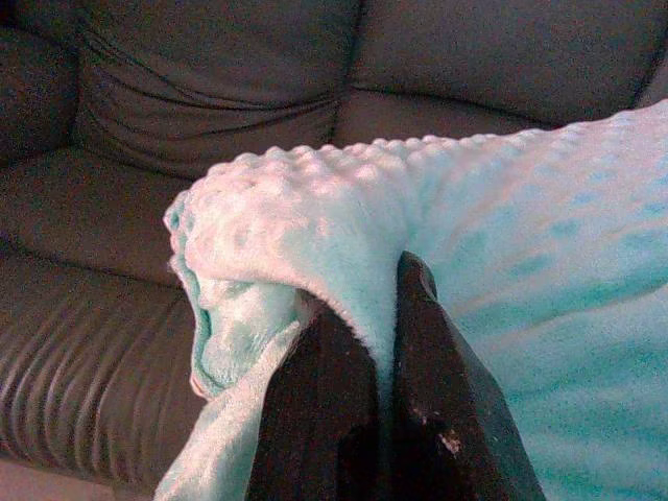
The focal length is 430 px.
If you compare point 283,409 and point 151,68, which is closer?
point 283,409

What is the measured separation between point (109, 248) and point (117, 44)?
0.413 m

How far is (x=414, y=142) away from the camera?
0.524 ft

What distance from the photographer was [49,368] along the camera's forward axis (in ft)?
1.585

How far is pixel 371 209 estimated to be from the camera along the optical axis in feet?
0.335

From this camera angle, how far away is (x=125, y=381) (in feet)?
1.596

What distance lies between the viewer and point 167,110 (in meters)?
0.799

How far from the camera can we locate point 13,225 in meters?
0.636

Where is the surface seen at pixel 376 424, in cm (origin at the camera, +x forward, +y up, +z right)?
(6.1, -2.5, 0.6)

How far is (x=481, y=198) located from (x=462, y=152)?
0.086 feet

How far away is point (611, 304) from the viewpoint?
0.108 meters

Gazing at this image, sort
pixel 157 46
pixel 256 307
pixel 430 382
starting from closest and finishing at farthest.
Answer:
pixel 430 382, pixel 256 307, pixel 157 46

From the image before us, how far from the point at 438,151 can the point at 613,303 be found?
0.075 metres

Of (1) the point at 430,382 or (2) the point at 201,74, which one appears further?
(2) the point at 201,74

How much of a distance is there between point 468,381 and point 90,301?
0.612 m

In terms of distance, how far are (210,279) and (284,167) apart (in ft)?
0.137

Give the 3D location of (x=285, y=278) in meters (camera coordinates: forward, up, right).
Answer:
(0.082, -0.005, -0.010)

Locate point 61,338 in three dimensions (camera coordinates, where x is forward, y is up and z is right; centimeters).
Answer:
(50.8, -10.7, -33.5)

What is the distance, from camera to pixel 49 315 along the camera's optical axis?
0.529m

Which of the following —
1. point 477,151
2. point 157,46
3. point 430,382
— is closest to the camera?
point 430,382

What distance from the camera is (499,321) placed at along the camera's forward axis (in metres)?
0.107

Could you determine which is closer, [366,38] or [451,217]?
[451,217]

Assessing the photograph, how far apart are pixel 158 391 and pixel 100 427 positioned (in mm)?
69
